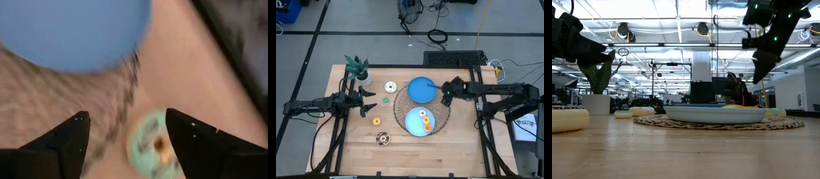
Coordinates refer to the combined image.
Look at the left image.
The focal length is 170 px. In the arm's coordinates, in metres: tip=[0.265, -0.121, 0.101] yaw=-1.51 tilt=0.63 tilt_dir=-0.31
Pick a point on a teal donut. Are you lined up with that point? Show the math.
Teal donut: at (152, 144)
Where the gripper would land if it went straight down: (100, 119)
Gap right in the image ~ 0.056 m
Gap up in the image ~ -0.028 m
Image right, in the arm's axes = (cos(yaw), sin(yaw)) = (cos(-1.51), sin(-1.51)) = (0.061, -0.998)
Image up, in the arm's axes = (-sin(yaw), cos(yaw)) = (0.998, 0.061)
Move = gap right * image right + gap up * image up = 0.056 * (0.061, -0.998) + (-0.028) * (0.998, 0.061) = (-0.025, -0.058) m
Goal = tip + move = (0.265, -0.121) + (-0.025, -0.058) = (0.240, -0.179) m
Distance to move = sqrt((-0.025)**2 + (-0.058)**2) = 0.063 m
Lined up (within 0.02 m)? 0.063 >= 0.02, so no
